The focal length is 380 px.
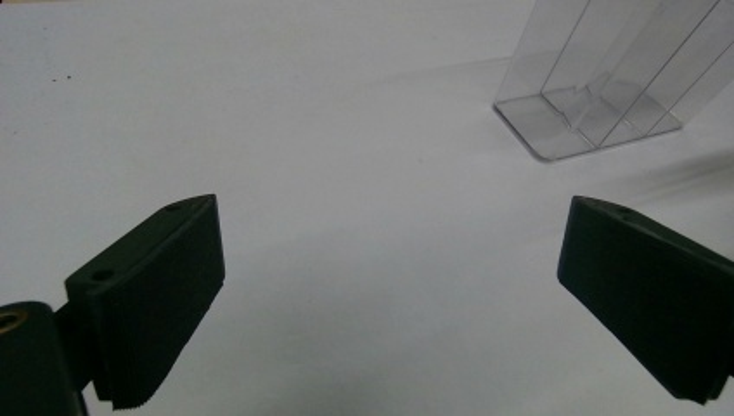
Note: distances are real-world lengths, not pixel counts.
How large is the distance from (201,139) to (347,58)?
12.5 centimetres

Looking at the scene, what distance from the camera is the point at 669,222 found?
0.210m

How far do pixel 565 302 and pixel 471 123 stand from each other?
125 millimetres

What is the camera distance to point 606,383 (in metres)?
0.155

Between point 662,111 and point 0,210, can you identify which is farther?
point 662,111

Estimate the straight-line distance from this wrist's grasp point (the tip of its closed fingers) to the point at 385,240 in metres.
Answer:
0.077

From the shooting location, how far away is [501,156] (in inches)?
9.08

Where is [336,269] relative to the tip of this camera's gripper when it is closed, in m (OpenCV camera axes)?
(-0.024, 0.027, 0.064)

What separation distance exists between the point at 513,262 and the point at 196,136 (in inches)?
7.39

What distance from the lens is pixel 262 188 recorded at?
0.656 ft

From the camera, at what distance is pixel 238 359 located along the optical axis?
149mm

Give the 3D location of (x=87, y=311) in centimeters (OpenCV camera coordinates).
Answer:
(-4.2, 1.6, 5.7)

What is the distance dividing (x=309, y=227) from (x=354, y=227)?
0.022 metres

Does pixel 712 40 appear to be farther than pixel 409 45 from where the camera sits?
No

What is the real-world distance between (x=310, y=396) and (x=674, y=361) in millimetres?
116

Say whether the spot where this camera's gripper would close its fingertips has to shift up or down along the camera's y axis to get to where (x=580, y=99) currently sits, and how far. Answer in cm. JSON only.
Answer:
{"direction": "up", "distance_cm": 6.0}

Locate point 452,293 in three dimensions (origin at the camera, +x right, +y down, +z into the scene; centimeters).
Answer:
(3.9, 3.9, 17.4)

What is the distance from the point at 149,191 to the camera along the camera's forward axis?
19.1 centimetres

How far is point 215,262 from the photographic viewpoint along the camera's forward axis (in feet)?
0.293

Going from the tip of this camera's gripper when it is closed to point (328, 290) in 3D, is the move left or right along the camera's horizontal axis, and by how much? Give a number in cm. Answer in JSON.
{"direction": "left", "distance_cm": 2.7}

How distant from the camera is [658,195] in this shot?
8.73 inches

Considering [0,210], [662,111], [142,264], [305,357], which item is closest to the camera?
[142,264]

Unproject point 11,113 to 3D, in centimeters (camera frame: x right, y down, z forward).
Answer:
(-20.4, -5.4, 21.4)

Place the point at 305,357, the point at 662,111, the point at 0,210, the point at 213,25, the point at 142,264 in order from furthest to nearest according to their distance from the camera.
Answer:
the point at 213,25 → the point at 662,111 → the point at 0,210 → the point at 305,357 → the point at 142,264

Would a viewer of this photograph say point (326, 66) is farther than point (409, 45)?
No

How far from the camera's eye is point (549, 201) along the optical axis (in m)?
0.212

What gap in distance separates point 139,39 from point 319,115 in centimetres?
15.1
